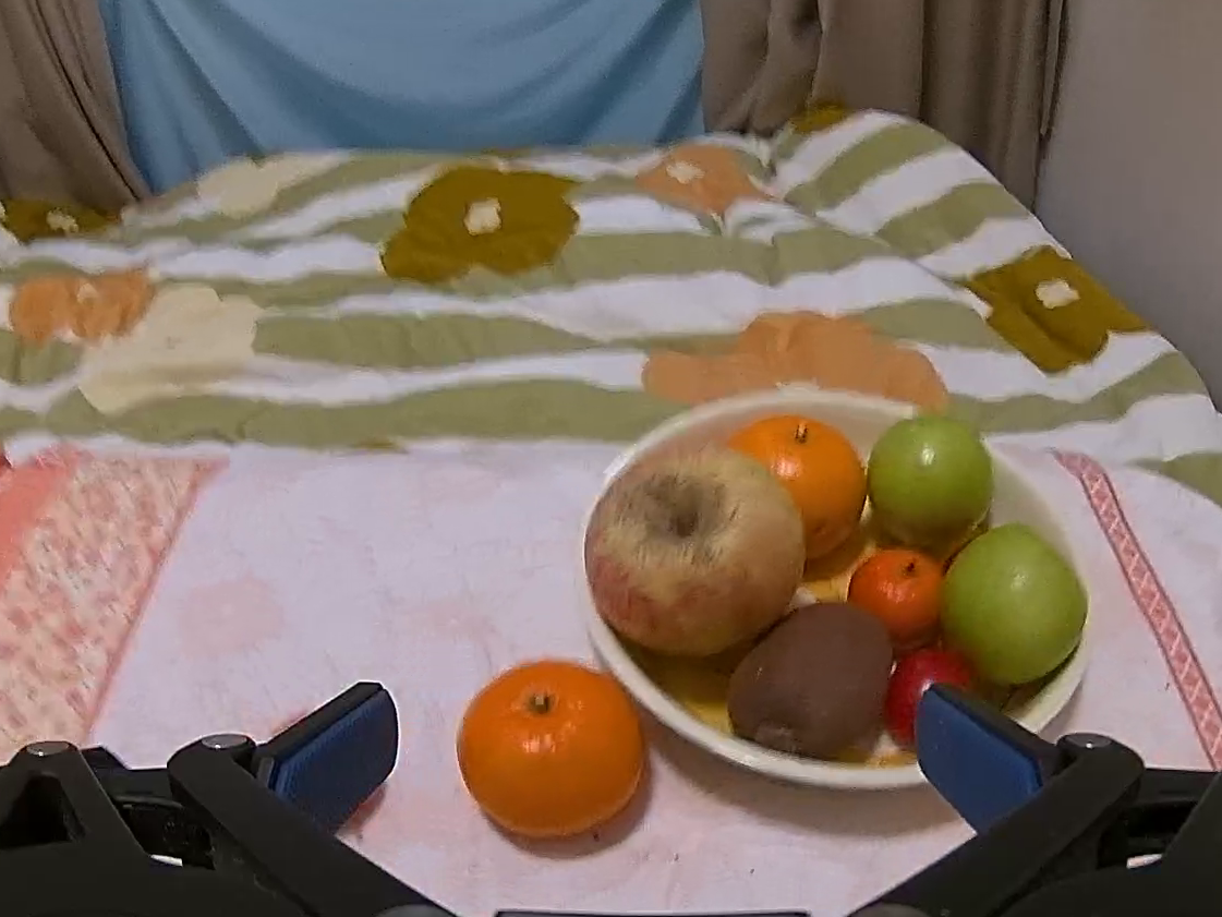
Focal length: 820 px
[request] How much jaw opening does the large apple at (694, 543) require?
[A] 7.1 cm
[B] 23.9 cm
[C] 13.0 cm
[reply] A
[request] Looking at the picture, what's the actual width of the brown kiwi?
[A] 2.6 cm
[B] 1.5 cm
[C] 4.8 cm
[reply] C
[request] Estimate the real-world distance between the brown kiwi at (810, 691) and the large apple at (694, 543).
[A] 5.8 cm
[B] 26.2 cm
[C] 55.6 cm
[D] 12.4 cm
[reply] A
